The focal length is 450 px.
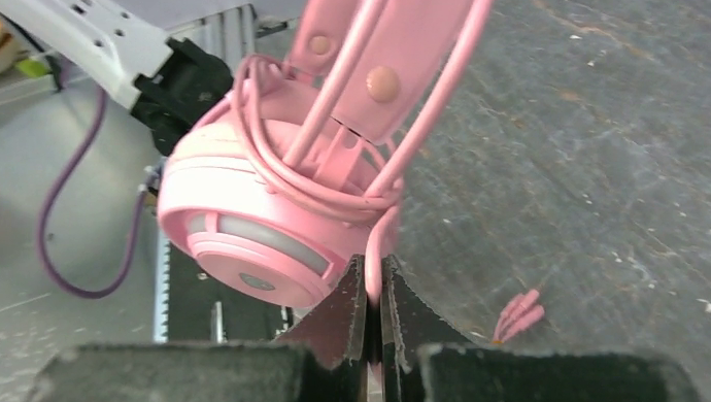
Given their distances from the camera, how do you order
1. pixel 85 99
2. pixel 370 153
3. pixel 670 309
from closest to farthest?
pixel 370 153
pixel 670 309
pixel 85 99

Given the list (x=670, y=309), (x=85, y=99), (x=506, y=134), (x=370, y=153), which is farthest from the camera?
(x=85, y=99)

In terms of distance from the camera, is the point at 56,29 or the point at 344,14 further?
the point at 56,29

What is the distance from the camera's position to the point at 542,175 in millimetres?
425

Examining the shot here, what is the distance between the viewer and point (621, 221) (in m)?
0.383

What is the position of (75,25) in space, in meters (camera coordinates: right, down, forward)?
(-0.211, -0.133, 0.350)

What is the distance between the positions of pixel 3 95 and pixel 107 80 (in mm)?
459

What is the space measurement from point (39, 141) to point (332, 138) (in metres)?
0.614

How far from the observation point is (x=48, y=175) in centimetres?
57.7

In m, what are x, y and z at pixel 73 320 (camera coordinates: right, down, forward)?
(-0.279, 0.119, 0.453)

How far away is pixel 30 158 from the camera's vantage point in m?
0.603

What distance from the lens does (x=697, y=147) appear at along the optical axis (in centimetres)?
40.4

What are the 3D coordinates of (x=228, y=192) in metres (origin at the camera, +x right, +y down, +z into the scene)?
(-0.047, -0.003, 0.168)

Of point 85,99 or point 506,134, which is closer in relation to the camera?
point 506,134

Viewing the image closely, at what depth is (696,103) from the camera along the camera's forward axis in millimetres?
430

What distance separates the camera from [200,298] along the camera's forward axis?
16.95 inches

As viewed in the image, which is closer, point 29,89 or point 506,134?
point 506,134

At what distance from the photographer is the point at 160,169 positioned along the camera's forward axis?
1.772 feet

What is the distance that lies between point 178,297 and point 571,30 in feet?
1.734

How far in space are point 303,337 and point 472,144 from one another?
1.360 feet

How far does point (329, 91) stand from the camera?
0.146m

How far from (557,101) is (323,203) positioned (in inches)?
15.75

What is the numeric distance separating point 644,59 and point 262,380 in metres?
0.575
